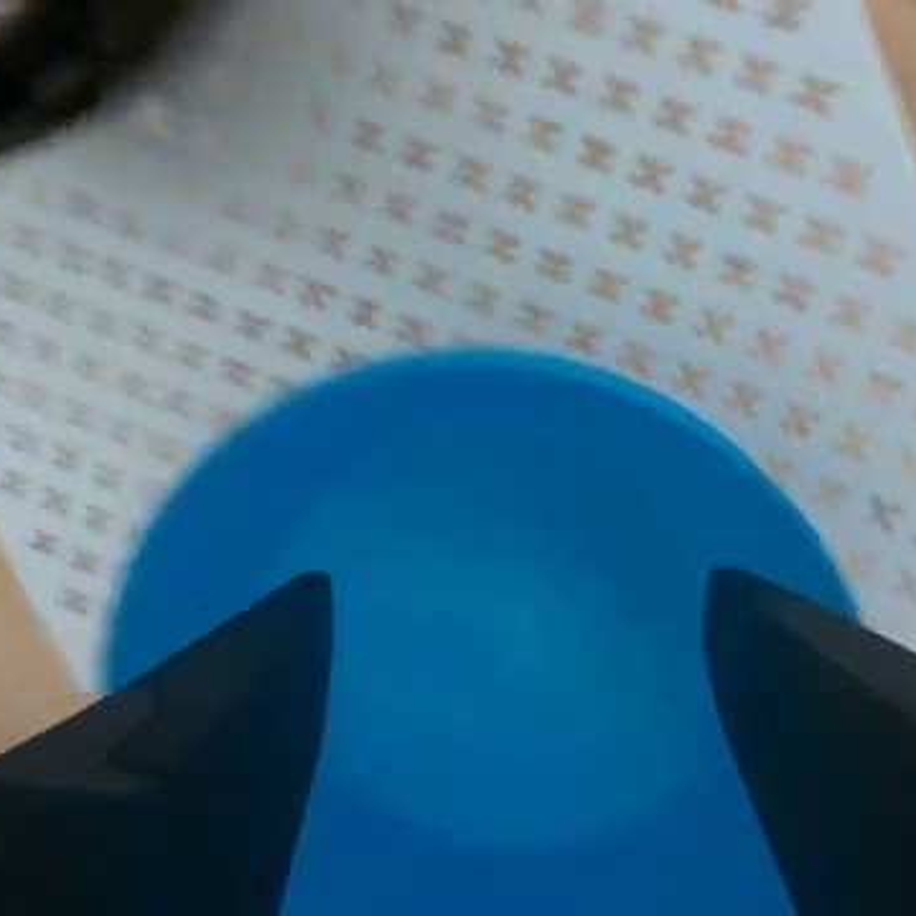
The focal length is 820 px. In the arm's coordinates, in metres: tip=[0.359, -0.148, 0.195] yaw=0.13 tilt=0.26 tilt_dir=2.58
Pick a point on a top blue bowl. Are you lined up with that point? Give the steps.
Top blue bowl: pixel (479, 561)
Going straight down, the gripper lands at: (551, 517)
Offset right in the picture ≈ -0.013 m
Offset up in the picture ≈ -0.009 m
Picture right, in the arm's axes = (cos(yaw), sin(yaw)) = (cos(0.13), sin(0.13)) = (0.992, 0.130)
Picture up, in the arm's axes = (-sin(yaw), cos(yaw)) = (-0.130, 0.992)
Move = offset right × picture right + offset up × picture up = -0.013 × (0.992, 0.130) + (-0.009) × (-0.130, 0.992) = (-0.012, -0.011) m
Target = tip + move = (0.359, -0.148) + (-0.012, -0.011) = (0.347, -0.159) m
Distance to move = √((-0.012)² + (-0.011)²) = 0.016 m
Lined up (within 0.02 m)? 0.016 < 0.02, so yes
